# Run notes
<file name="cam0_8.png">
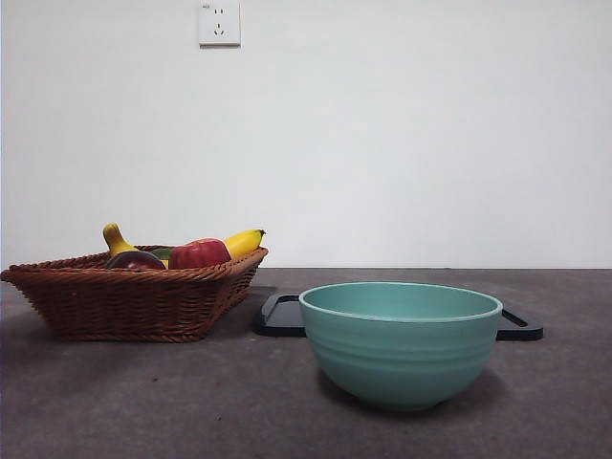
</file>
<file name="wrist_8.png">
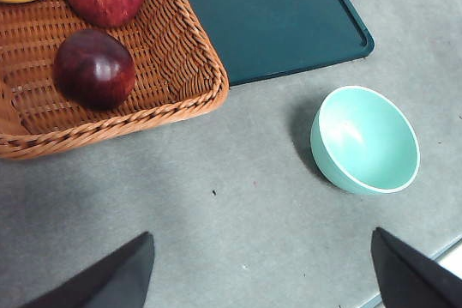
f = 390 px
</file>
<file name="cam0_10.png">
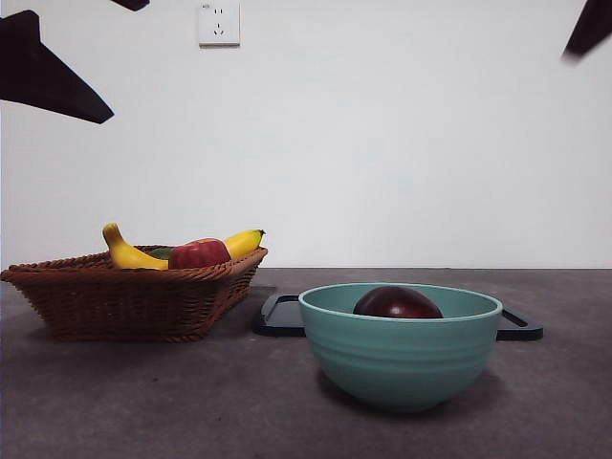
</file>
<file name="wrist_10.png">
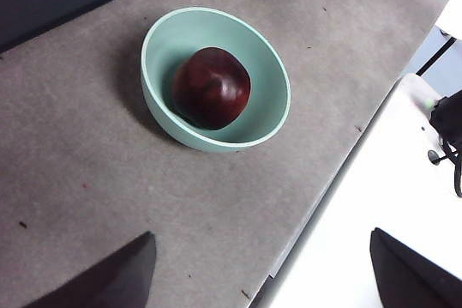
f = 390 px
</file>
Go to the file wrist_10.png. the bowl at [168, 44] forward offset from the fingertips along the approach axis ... 21.8cm
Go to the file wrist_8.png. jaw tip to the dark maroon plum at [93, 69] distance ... 23.4cm
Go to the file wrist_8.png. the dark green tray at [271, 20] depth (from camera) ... 48.8cm
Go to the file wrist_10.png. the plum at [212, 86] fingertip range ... 18.4cm
